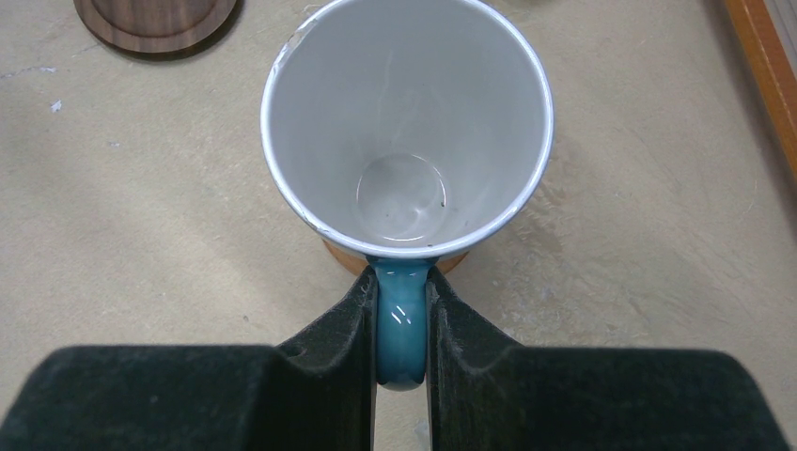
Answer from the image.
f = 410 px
Q: Looking at this frame, how far are the fingertips from the light-blue ceramic mug located at column 408, row 108?
A) 3 cm
B) 6 cm
A: B)
